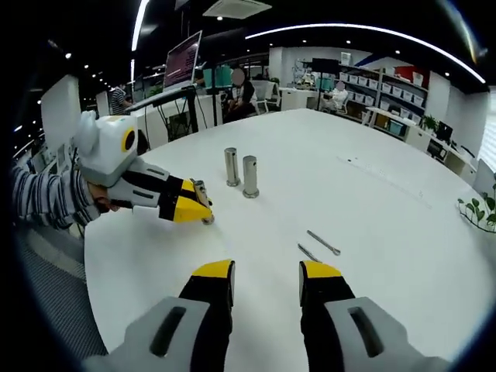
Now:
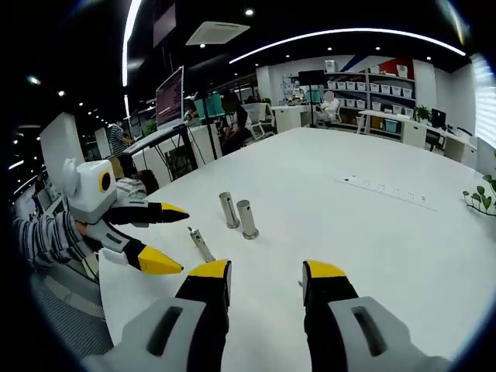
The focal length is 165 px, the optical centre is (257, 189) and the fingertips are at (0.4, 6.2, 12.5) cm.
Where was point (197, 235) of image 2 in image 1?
[201, 186]
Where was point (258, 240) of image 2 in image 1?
[258, 200]
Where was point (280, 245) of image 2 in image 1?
[279, 209]
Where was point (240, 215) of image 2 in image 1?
[245, 171]
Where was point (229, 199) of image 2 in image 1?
[234, 155]
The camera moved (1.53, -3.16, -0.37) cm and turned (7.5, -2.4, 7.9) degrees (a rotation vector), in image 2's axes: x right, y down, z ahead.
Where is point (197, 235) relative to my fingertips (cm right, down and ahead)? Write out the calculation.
Same point in image 1: (201, 186)
Lens distortion: too large to triangulate
Depth by eye ≈ 19.5 cm
Right of the camera ≈ -7.8 cm
Down from the camera ≈ 5.8 cm
From the fingertips = (right, down, depth) − fingertips = (-7.8, 5.8, 19.5) − (0.4, 6.2, 12.5) = (-8.2, -0.4, 7.0) cm
Between the fingers? no
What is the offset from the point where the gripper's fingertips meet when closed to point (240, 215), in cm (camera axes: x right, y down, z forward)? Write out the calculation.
Same point in image 1: (245, 171)
Lens distortion: small
Corrected for the turn = (245, 171) rotated by (-7.5, 2.4, -7.9) degrees = (251, 194)
Parallax in y = 194 − 215 = -21 px
Pixels from centre = 194 − 189 = 5 px
Depth = (focal length × move down − pixels from centre × move ahead) ÷ parallax = (165 × (-3.16) − 5 × (-0.37)) ÷ (-21) = (-521.4 − (-1.85)) ÷ (-21) = -519.55 ÷ (-21) = 24.7 cm
Right of the camera = (x − centre x) × depth ÷ focal length = (240 − 257) × 24.7 ÷ 165 = -2.5 cm
Down from the camera = (y − centre y) × depth ÷ focal length = (215 − 189) × 24.7 ÷ 165 = 3.9 cm
From the fingertips = (right, down, depth) − fingertips = (-2.5, 3.9, 24.7) − (0.4, 6.2, 12.5) = (-2.9, -2.3, 12.2) cm
Between the fingers? no
